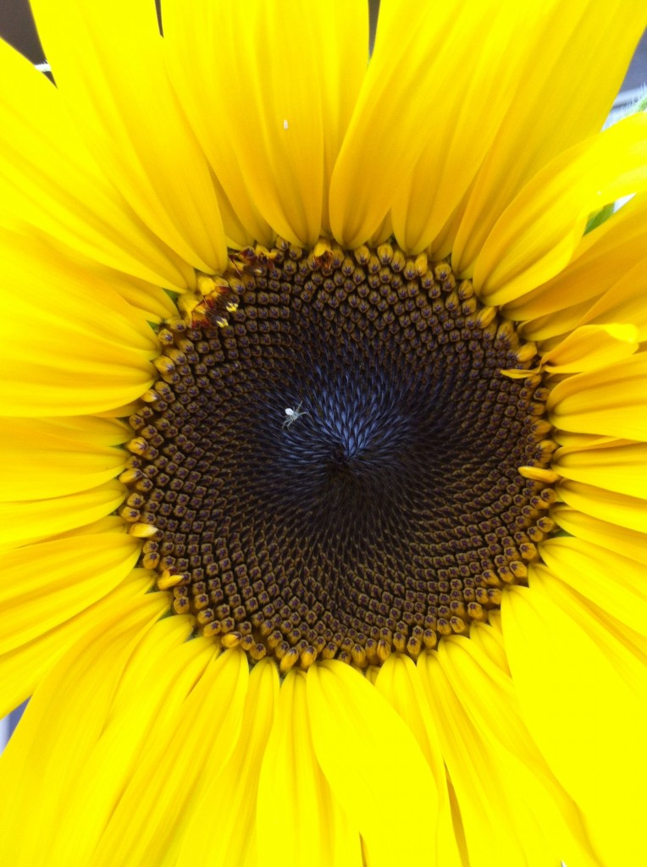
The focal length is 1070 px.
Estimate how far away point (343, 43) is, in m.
0.22
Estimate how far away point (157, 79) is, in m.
0.23
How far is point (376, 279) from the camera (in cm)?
27.4
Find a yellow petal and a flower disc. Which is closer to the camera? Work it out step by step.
Yellow petal: at (591, 349), depth ≈ 25.4 cm
Flower disc: at (339, 458), depth ≈ 28.2 cm
Depths: 25.4 < 28.2
Closer: yellow petal
